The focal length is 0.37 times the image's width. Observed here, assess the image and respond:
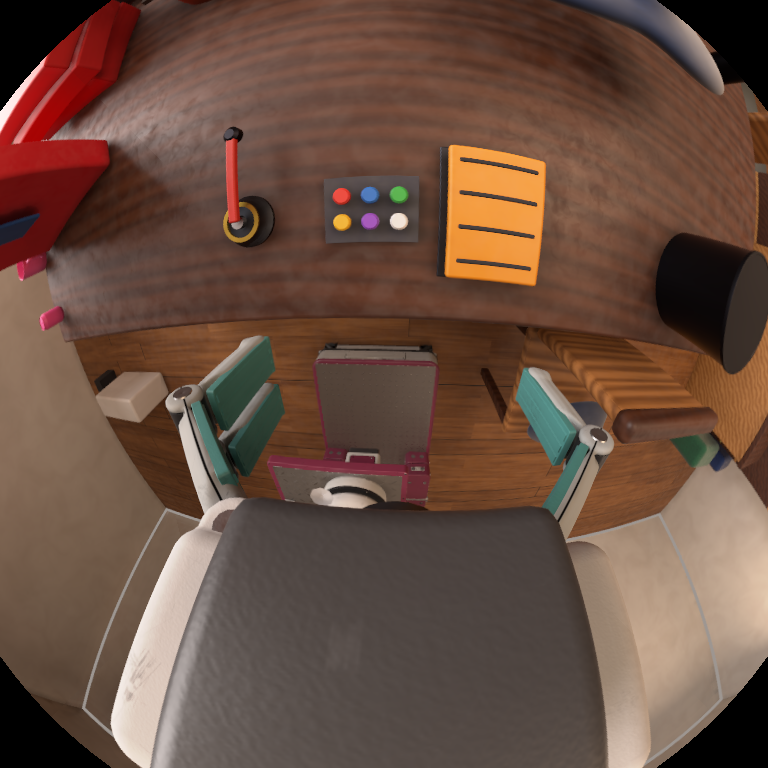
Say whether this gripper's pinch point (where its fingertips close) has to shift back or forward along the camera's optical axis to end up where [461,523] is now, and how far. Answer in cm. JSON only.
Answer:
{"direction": "back", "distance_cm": 11.2}

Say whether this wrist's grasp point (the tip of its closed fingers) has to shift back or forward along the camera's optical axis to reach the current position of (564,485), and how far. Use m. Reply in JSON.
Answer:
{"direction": "back", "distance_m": 0.067}

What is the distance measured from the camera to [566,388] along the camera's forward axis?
89.7 centimetres

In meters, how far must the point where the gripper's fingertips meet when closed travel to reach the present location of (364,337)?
1.236

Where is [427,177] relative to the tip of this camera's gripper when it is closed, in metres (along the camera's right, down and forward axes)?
(0.063, -0.331, 0.237)

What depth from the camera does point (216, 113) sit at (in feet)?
0.945

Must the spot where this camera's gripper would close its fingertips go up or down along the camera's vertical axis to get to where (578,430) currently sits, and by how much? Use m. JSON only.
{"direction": "down", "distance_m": 0.019}

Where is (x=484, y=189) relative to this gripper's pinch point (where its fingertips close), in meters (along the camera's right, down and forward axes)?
(0.145, -0.291, 0.206)

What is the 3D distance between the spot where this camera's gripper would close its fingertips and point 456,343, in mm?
1261

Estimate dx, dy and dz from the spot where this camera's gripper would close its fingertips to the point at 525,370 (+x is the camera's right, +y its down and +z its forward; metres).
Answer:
(0.060, -0.004, -0.010)

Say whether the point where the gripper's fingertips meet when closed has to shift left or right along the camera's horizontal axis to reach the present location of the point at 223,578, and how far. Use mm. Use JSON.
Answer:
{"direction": "left", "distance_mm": 19}

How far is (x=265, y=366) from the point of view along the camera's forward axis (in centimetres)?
12.2

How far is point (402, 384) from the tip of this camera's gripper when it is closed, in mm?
1060

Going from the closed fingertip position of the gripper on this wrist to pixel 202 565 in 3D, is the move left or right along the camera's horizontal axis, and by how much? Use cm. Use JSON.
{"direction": "left", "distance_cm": 3.6}

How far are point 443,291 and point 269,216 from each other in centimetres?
33.4

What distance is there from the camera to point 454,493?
1.938 metres

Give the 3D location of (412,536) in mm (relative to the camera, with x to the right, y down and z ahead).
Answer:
(2, 12, 20)

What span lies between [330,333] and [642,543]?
4.295m

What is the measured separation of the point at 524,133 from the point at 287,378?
4.822ft

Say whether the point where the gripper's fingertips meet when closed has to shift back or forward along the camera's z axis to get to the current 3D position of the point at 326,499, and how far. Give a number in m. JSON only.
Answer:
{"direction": "back", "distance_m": 0.107}
